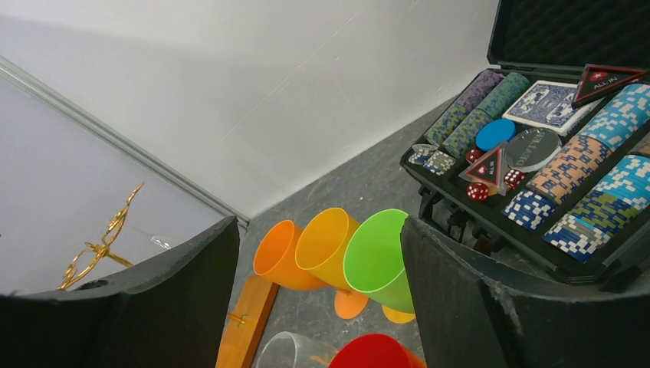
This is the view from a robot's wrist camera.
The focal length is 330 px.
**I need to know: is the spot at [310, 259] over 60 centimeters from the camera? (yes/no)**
no

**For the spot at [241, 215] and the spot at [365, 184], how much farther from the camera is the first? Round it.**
~39 centimeters

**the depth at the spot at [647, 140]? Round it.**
~28 centimeters

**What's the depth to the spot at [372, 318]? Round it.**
~47 centimeters

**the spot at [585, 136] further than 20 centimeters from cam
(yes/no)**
yes

